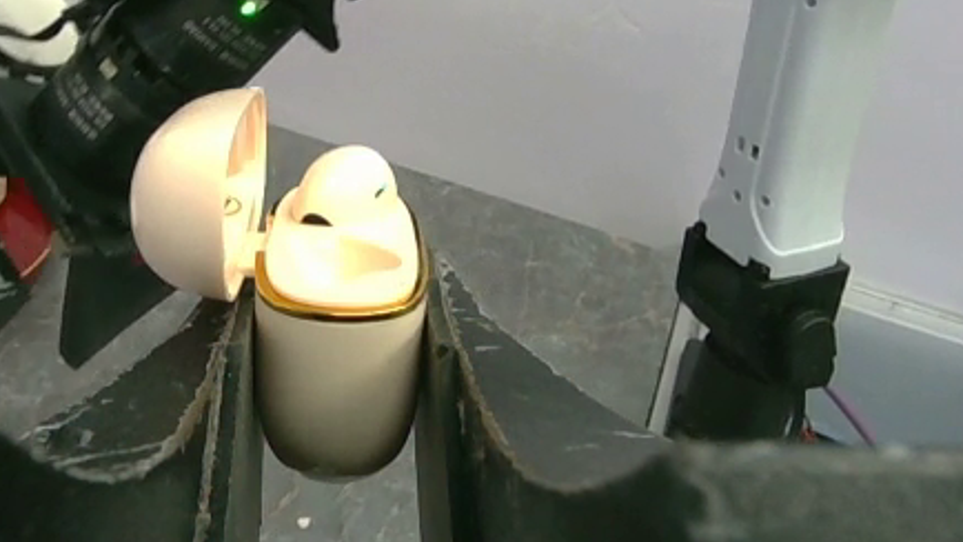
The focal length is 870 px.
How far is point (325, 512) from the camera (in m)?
0.465
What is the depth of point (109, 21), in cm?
31.7
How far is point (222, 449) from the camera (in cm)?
8.1
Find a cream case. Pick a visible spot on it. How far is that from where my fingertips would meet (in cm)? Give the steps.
Where the fingertips would meet: pixel (346, 273), depth ≈ 14.9 cm
Cream case: pixel (336, 261), depth ≈ 11.2 cm
Forward = object depth - fingertip depth = 11.2 - 14.9 = -3.7 cm
Right of the fingertips ≈ -0.1 cm
Down from the fingertips ≈ -0.6 cm
Total distance = √(forward² + right² + down²) = √((-3.7)² + (-0.1)² + (-0.6)²) = 3.7 cm
